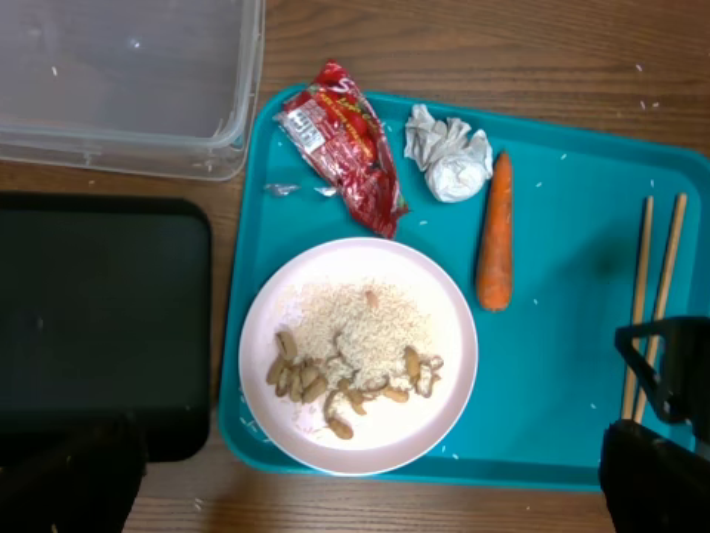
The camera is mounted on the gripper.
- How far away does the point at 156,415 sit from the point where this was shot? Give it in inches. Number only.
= 14.7
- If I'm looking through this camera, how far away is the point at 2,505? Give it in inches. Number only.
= 2.4
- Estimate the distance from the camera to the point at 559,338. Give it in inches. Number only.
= 16.1
